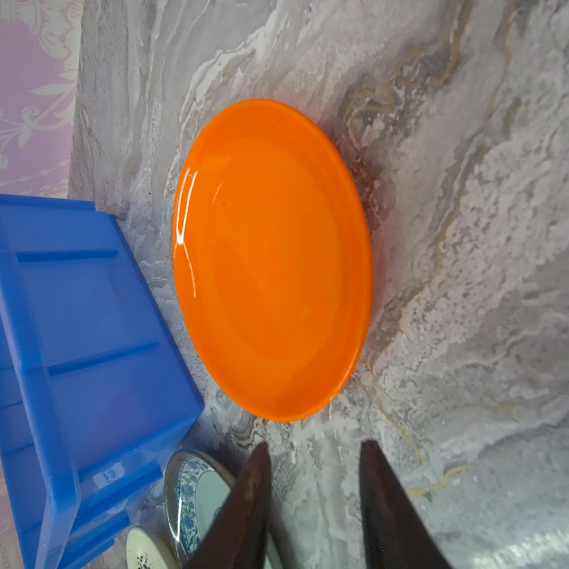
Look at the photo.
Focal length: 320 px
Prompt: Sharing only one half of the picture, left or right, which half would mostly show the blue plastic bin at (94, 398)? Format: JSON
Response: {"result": "left"}

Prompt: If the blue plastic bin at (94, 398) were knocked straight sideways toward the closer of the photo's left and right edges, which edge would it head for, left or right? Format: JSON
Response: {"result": "left"}

